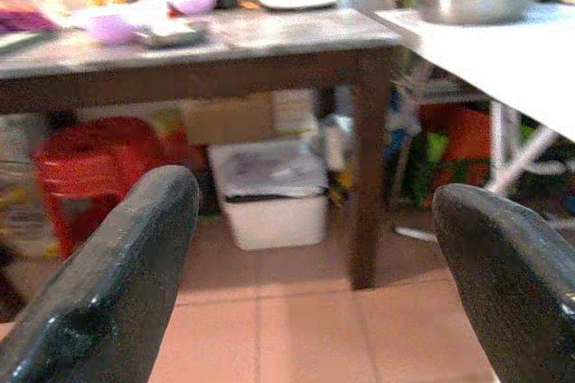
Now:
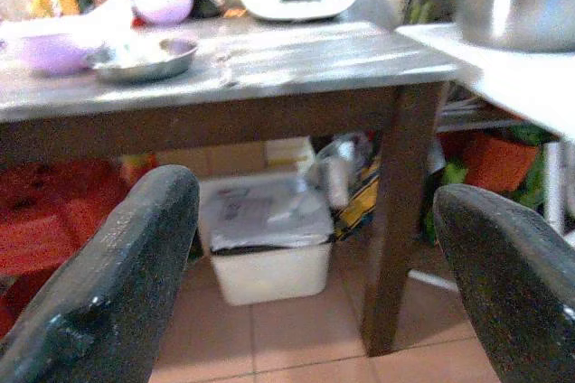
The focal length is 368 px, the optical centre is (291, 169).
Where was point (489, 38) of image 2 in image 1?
[440, 16]
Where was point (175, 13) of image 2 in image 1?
[201, 4]
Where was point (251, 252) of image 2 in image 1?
[259, 200]
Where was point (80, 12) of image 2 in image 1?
[128, 2]
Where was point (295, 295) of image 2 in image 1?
[296, 244]
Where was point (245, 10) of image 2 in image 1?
[259, 2]
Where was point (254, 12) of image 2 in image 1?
[263, 2]
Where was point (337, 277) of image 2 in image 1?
[333, 229]
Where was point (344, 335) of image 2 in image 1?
[333, 273]
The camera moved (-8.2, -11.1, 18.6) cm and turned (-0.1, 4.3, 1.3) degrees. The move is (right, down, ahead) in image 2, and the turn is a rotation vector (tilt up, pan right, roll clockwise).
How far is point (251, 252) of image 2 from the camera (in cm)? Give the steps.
Same point in image 1: (259, 200)
Lens distortion: small
Corrected for the turn = (259, 200) rotated by (0.1, -4.3, -1.3) degrees = (232, 201)
Parallax in y = 201 - 252 = -51 px
Pixels from centre = 201 - 169 = 32 px
Depth = (focal length * move down - pixels from centre * move ahead) / parallax = (368 * (-11.1) - 32 * 18.6) / (-51) = (-4084.8 - 595.2) / (-51) = -4680 / (-51) = 91.8 cm
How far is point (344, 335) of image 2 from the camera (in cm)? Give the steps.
Same point in image 1: (333, 273)
Lens distortion: small
Corrected for the turn = (333, 273) rotated by (0.1, -4.3, -1.3) degrees = (308, 271)
Parallax in y = 271 - 335 = -64 px
Pixels from centre = 271 - 169 = 102 px
Depth = (focal length * move down - pixels from centre * move ahead) / parallax = (368 * (-11.1) - 102 * 18.6) / (-64) = (-4084.8 - 1897.2) / (-64) = -5982 / (-64) = 93.5 cm
